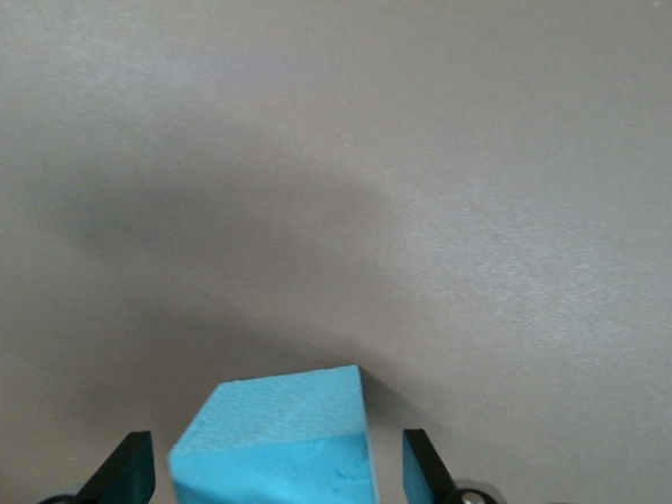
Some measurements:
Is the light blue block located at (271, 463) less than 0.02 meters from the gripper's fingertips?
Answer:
No.
